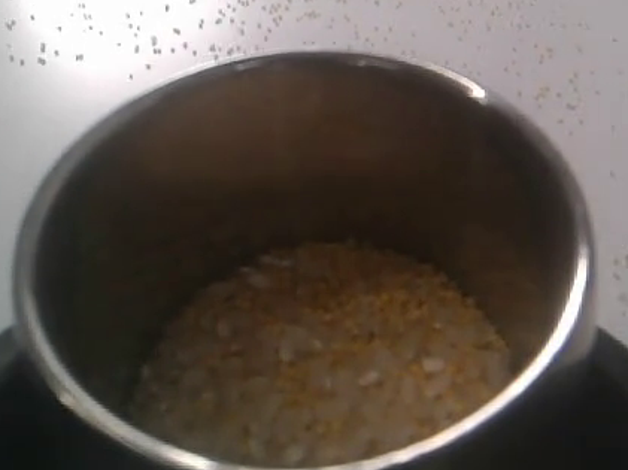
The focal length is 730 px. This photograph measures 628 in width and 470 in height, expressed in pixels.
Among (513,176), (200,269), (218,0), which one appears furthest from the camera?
(218,0)

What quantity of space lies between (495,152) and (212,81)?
0.045 metres

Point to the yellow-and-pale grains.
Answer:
[324,348]

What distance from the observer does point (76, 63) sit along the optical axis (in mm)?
296

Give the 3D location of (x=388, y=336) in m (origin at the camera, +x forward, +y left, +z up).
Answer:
(0.119, -0.012, -0.016)

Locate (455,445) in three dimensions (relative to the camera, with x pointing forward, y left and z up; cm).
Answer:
(7.1, -1.3, -2.0)

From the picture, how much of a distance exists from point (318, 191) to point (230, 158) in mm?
17

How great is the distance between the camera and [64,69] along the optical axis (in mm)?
293

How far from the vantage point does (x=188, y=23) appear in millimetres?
320

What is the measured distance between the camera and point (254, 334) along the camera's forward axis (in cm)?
12.6

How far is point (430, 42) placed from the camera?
0.316 m

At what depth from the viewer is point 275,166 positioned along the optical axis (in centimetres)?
12.5

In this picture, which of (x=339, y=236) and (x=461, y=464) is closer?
(x=461, y=464)

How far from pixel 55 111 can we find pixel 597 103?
21.0 centimetres

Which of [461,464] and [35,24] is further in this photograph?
[35,24]

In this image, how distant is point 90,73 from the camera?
0.291 meters

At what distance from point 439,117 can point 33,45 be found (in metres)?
0.243

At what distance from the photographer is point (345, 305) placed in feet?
0.414
